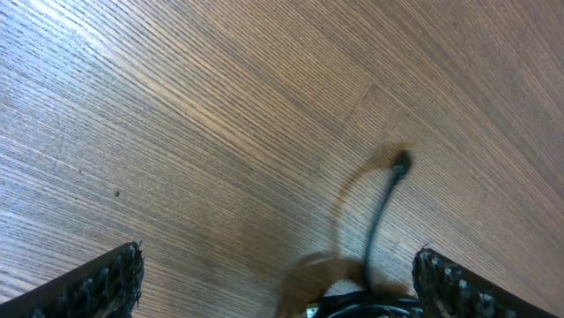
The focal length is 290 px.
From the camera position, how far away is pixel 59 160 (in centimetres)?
15.5

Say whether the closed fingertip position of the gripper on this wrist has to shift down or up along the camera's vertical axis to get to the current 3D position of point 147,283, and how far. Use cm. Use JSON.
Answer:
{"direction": "down", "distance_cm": 4.4}

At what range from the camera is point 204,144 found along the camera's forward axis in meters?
0.180

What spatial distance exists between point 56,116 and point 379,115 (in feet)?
0.684

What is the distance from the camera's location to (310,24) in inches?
7.61

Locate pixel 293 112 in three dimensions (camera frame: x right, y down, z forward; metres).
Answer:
(0.008, -0.032, 0.197)

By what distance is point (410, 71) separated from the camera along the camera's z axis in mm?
226

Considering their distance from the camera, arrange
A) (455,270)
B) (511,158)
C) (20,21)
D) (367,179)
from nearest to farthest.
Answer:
1. (455,270)
2. (20,21)
3. (367,179)
4. (511,158)

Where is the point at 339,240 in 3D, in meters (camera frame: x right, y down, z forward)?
(0.045, 0.063, 0.223)

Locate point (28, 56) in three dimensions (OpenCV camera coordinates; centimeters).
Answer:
(-13.0, -5.3, 14.5)

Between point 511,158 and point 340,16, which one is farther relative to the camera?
point 511,158

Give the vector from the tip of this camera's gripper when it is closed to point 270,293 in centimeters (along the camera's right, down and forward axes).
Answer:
(-0.8, 6.4, 11.3)

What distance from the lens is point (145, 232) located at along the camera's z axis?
6.88 inches

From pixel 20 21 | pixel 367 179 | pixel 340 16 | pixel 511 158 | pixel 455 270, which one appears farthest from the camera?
pixel 511 158

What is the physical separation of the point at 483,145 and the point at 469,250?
0.102 meters

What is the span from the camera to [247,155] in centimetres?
19.0

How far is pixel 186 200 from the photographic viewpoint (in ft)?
0.591

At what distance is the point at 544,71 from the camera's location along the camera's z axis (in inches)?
11.01

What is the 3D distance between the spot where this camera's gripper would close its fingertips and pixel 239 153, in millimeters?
104

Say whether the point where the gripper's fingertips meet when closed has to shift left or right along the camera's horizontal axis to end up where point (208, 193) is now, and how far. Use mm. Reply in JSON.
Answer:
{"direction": "left", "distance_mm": 47}

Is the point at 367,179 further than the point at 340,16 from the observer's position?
Yes

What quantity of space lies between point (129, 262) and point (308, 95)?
5.91 inches

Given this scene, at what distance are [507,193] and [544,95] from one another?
0.105 m

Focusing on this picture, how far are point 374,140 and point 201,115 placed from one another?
130 mm

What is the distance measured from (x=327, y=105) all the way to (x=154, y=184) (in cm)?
12.6

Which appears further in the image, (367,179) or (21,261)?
(367,179)

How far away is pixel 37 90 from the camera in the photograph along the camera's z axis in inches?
5.82
